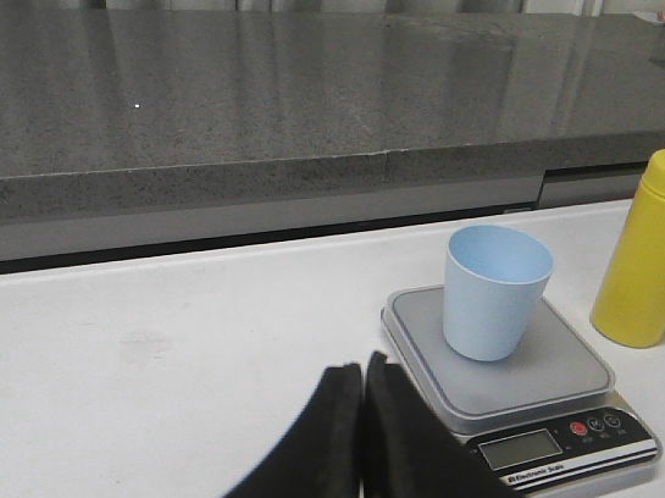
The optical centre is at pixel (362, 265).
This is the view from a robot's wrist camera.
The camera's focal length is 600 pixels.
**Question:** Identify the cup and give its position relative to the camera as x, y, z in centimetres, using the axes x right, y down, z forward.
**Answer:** [10.3, 0.1, 45.4]

